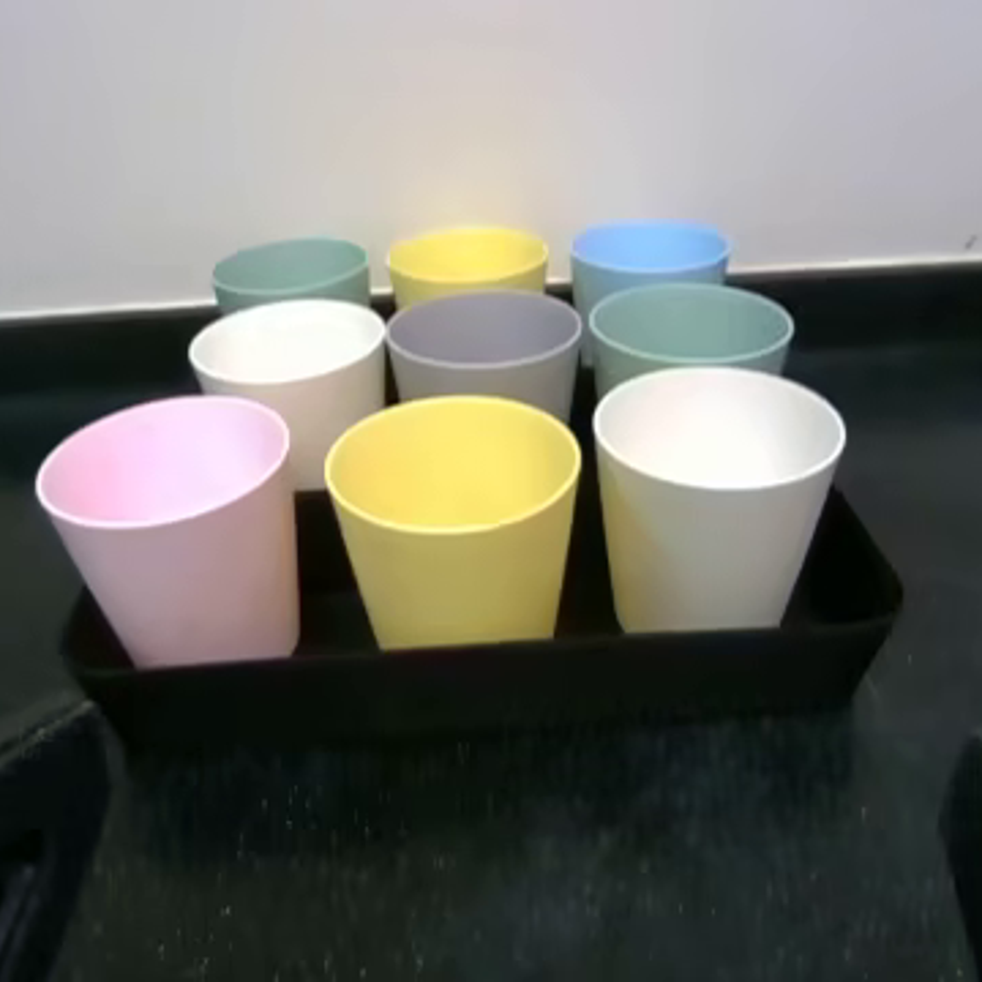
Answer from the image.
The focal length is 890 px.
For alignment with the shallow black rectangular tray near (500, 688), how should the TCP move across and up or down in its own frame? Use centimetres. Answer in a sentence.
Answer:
In the tool frame, pointing the fingers straight at the shallow black rectangular tray near (500, 688) calls for a shift of 0.3 centimetres left and 10.0 centimetres down.
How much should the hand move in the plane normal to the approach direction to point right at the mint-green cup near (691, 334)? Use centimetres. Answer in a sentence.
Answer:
In the tool frame, pointing the fingers straight at the mint-green cup near (691, 334) calls for a shift of 6.8 centimetres right and 3.0 centimetres down.
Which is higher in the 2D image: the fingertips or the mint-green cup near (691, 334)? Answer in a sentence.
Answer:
The mint-green cup near (691, 334) is higher in the 2D image.
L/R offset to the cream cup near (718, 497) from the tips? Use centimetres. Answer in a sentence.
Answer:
To line the gripper up with the cream cup near (718, 497), it needs to move 5.6 centimetres right.
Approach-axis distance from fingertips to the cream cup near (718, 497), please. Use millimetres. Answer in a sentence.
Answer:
Depth-wise, along the approach, the cream cup near (718, 497) lies in front of the fingers by 152 millimetres.
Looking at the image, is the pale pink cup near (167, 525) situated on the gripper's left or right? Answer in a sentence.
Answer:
To center on the pale pink cup near (167, 525), the arm must translate left.
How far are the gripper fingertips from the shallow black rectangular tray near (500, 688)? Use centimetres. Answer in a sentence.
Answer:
The shallow black rectangular tray near (500, 688) lies roughly 17.6 centimetres from the fingertips.
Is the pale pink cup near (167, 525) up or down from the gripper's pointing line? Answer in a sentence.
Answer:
In the gripper's frame, the vertical direction toward the pale pink cup near (167, 525) is down.
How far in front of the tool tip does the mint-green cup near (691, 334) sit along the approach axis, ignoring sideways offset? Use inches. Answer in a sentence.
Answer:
Depth-wise, along the approach, the mint-green cup near (691, 334) lies in front of the fingers by 11.3 inches.
